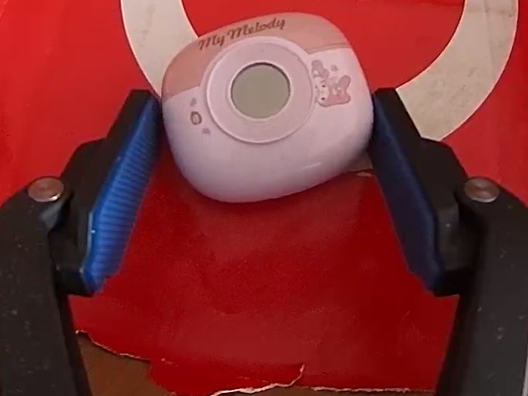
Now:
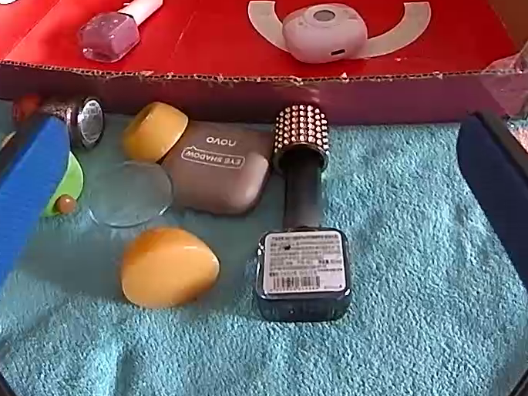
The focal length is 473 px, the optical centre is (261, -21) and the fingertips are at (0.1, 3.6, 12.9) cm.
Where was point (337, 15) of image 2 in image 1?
[293, 88]
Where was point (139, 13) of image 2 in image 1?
out of view
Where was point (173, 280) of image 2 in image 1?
out of view
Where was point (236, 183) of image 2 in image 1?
out of view
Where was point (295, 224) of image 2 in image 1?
out of view
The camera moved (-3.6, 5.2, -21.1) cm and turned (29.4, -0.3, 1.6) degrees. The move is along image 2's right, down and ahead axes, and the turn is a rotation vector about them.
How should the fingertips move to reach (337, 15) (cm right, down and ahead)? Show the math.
In image 1: (293, 88)
Lens distortion: small
Corrected for the turn = (293, 88) rotated by (-29.4, 0.3, -1.6) degrees = (314, 409)
Parallax in y = 409 - 15 = 394 px
Pixels from centre = 409 - (-21) = 430 px
Depth = (focal length · move down - pixels from centre · move ahead) / parallax = (473 · 5.2 - 430 · (-21.1)) / 394 = (2459.6 - (-9073)) / 394 = 11532.6 / 394 = 29.3 cm
Right of the camera = (x - centre x) · depth / focal length = (337 - 261) · 29.3 / 473 = 4.7 cm
Down from the camera = (y - centre y) · depth / focal length = (15 - (-21)) · 29.3 / 473 = 2.2 cm
From the fingertips = (right, down, depth) - fingertips = (4.7, 2.2, 29.3) - (0.1, 3.6, 12.9) = (4.6, -1.4, 16.4) cm
Would closing now pinch that exact spot? no
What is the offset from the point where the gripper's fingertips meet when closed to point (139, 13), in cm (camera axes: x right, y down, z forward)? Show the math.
In image 1: out of view, so can't triangulate
Depth by eye ≈ 34.0 cm
Right of the camera ≈ -9.0 cm
Down from the camera ≈ 2.5 cm
From the fingertips = (right, down, depth) - fingertips = (-9.0, 2.5, 34.0) - (0.1, 3.6, 12.9) = (-9.1, -1.1, 21.1) cm
Would closing now pinch that exact spot? no
